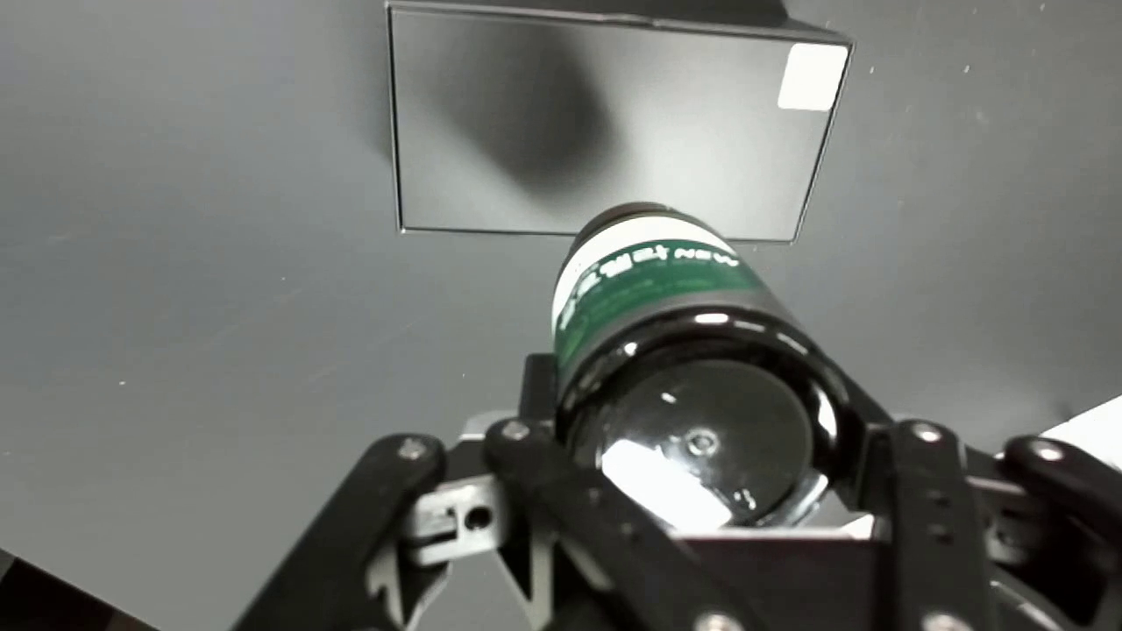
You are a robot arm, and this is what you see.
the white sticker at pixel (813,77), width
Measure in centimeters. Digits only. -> 2.7
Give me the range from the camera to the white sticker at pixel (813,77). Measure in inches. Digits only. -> 11.2
